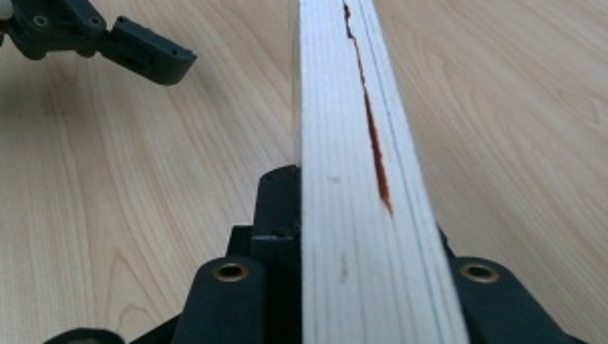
If I'm looking through this camera, how far away is the spot at pixel (85, 75)?

0.295 m

Which is closest to the camera between the spot at pixel (319, 326) and the spot at pixel (574, 232)?

The spot at pixel (319, 326)

Given the spot at pixel (439, 302) and the spot at pixel (117, 204), return the one farther from the camera.

The spot at pixel (117, 204)

Report the depth value at the spot at pixel (69, 194).

0.235 m

